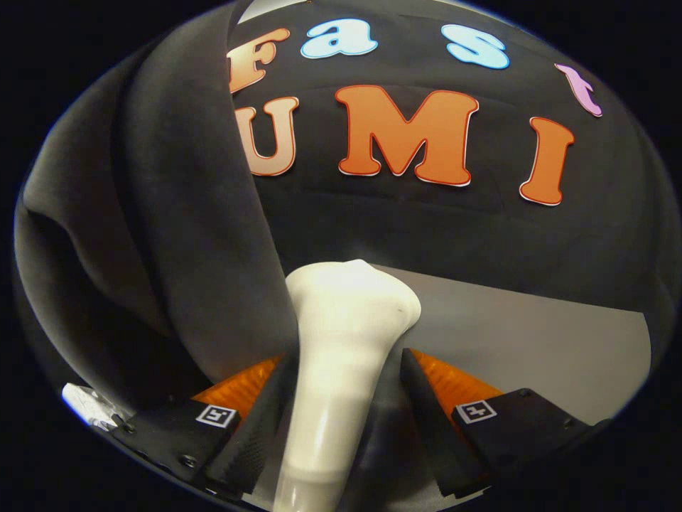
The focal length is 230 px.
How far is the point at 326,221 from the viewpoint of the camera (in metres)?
0.88

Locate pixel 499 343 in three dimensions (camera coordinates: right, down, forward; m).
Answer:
(0.136, 0.086, 0.153)

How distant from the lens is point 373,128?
630mm

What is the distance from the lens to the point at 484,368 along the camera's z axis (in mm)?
137

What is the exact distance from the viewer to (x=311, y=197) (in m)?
0.84

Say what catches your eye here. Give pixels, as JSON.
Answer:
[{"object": "dark hanging garment", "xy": [171, 235]}, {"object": "white garment steamer", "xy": [342, 341]}]

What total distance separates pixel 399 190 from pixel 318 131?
363 millimetres

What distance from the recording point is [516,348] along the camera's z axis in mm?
146

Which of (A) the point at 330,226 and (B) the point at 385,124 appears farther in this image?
(A) the point at 330,226

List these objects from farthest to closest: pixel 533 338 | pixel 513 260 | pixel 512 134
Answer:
pixel 513 260
pixel 512 134
pixel 533 338

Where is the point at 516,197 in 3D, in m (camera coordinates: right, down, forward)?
(0.601, -0.241, 0.610)

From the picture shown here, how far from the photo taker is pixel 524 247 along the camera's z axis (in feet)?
2.24

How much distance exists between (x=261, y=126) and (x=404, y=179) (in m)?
0.57

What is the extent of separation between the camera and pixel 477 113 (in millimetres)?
498

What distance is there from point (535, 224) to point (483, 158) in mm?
339

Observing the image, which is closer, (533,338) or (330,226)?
(533,338)

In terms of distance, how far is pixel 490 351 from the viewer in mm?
149

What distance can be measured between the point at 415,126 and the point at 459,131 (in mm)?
142
